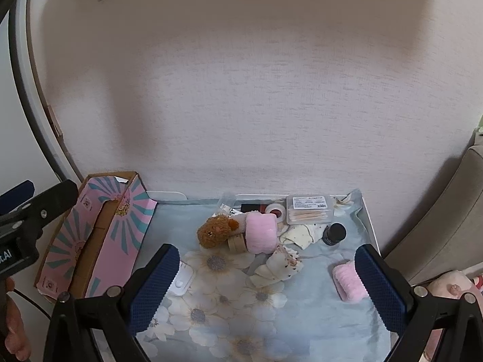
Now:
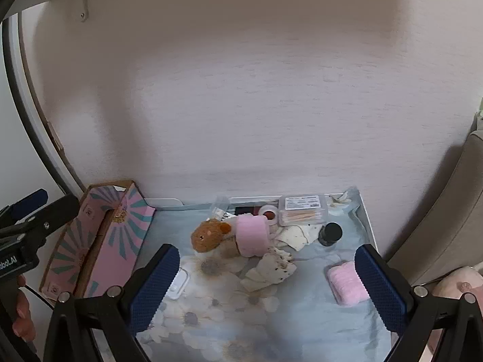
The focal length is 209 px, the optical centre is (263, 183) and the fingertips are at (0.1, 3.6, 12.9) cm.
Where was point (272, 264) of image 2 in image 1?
[283, 262]
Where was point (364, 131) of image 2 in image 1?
[374, 138]
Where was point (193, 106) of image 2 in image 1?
[211, 100]
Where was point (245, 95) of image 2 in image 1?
[266, 95]
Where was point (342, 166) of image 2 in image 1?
[349, 170]
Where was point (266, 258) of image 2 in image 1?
[276, 255]
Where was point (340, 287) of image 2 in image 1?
[346, 284]
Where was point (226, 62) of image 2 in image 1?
[251, 60]
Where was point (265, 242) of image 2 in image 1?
[274, 240]
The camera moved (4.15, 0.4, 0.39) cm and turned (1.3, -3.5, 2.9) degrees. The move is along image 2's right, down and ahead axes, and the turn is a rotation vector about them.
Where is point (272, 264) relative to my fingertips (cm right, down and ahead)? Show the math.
Match in image 1: (283, 262)
Lens distortion: small
Corrected for the turn = (283, 262) rotated by (-1.3, 3.5, -2.9) degrees = (300, 267)
Disparity in x = 300 − 272 = 28 px
Pixels from centre = 300 − 263 = 37 px
Depth = (focal length × move right − pixels from centre × move ahead) ÷ disparity = (209 × 4.15 − 37 × 0.39) ÷ 28 = (867.35 − 14.43) ÷ 28 = 852.92 ÷ 28 = 30.5 cm
Right of the camera ≈ 1.4 cm
Down from the camera ≈ 12.6 cm
Offset = (right, down, depth) − fingertips = (1.4, 12.6, 30.5) − (0.1, 3.6, 12.9) = (1.3, 9.0, 17.6) cm
Between the fingers? no
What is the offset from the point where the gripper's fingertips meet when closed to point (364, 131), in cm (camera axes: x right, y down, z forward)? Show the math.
Match in image 1: (374, 138)
Lens distortion: too large to triangulate
Estimated depth ≈ 29.8 cm
Right of the camera ≈ 16.1 cm
Down from the camera ≈ -8.3 cm
Offset = (right, down, depth) − fingertips = (16.1, -8.3, 29.8) − (0.1, 3.6, 12.9) = (16.0, -11.9, 16.9) cm
Between the fingers? no
